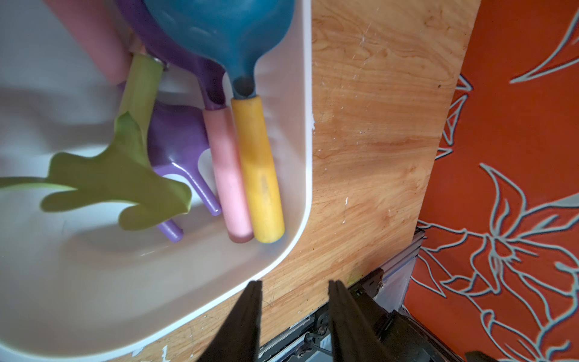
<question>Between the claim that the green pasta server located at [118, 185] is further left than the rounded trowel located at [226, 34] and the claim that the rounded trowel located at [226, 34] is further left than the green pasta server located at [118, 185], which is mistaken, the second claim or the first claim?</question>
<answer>the second claim</answer>
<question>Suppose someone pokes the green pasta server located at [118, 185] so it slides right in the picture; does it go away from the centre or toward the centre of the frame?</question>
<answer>toward the centre</answer>
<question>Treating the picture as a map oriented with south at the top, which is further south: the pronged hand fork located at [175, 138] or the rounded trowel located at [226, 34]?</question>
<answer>the rounded trowel</answer>
